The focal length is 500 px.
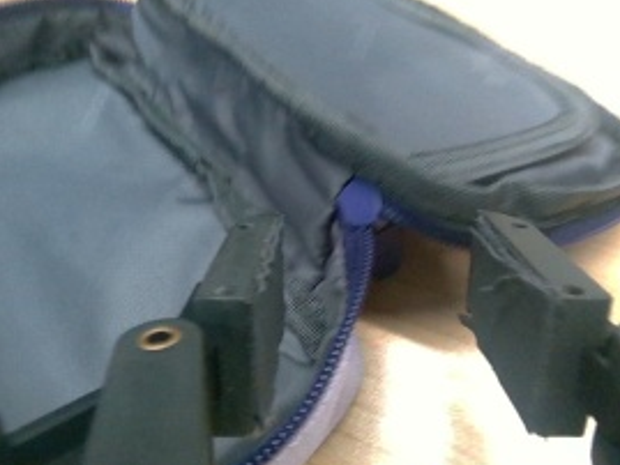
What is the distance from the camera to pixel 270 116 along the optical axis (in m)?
0.151

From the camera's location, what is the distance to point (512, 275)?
7.9cm

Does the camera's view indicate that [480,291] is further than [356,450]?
No

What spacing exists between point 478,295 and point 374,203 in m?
0.037

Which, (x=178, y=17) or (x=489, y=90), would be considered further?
(x=178, y=17)

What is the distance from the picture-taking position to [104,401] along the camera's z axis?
0.187 ft

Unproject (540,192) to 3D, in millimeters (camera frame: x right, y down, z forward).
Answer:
(59, -10, 126)

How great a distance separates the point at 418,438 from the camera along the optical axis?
0.125 metres

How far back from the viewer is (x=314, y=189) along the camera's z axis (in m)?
0.136

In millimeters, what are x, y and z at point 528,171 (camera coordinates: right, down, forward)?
(58, -16, 128)

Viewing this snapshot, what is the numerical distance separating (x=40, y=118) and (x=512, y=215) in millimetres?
188

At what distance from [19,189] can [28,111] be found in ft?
0.144

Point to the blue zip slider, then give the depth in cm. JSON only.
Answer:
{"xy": [358, 203], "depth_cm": 12.2}

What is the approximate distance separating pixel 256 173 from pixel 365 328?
6.0cm

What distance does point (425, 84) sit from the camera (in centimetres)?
14.9

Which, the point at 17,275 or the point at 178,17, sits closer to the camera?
the point at 17,275

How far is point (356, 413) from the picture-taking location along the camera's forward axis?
0.131 meters

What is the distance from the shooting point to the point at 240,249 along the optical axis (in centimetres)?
8.5
